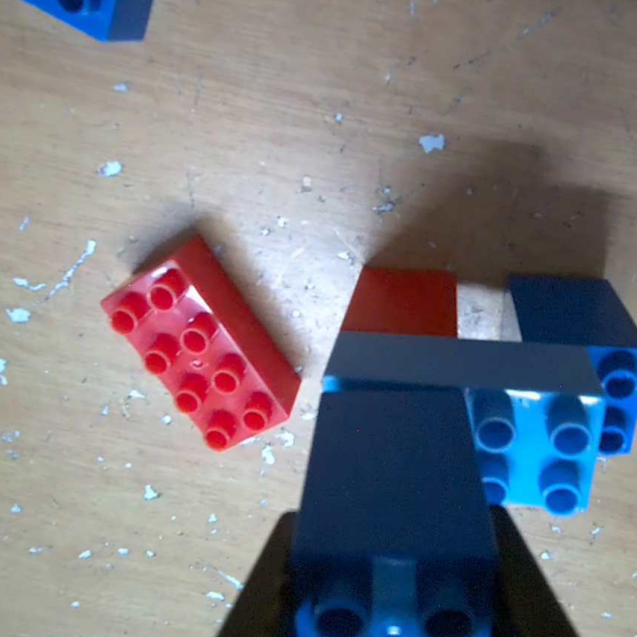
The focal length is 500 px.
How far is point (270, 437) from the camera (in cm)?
19.8
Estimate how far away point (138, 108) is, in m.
0.15
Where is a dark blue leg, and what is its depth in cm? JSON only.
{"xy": [574, 313], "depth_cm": 14.3}
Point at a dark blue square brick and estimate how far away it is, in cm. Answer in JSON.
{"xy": [391, 473], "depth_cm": 8.3}
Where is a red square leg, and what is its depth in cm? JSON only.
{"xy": [402, 305], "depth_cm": 14.7}
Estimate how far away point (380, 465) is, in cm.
8.5
